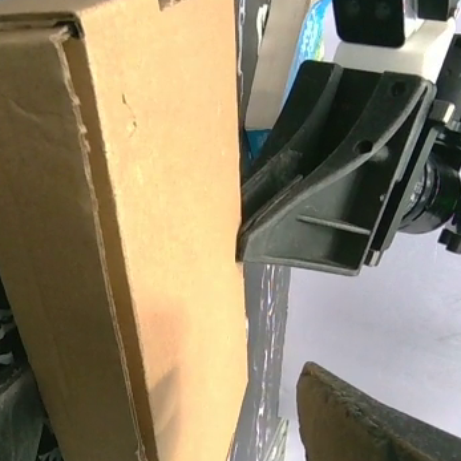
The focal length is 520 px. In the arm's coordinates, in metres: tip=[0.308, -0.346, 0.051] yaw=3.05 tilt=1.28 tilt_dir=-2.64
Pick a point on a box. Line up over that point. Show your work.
Box: at (89, 92)
Where the gripper would land: (165, 371)
Offset right in the image ≈ -0.045 m
Offset up in the image ≈ 0.070 m
Image right, in the arm's axes = (cos(yaw), sin(yaw)) = (cos(3.05), sin(3.05)) = (-0.996, 0.091)
Image up, in the arm's axes = (-sin(yaw), cos(yaw)) = (-0.091, -0.996)
Move = offset right · image right + offset up · image up = -0.045 · (-0.996, 0.091) + 0.070 · (-0.091, -0.996) = (0.038, -0.074) m
New position = tip + move = (0.308, -0.346) + (0.038, -0.074) = (0.346, -0.420) m
Length of the move = √(0.038² + (-0.074)²) = 0.083 m
Lined up before moving (within 0.02 m)? 0.083 ≥ 0.02, so no
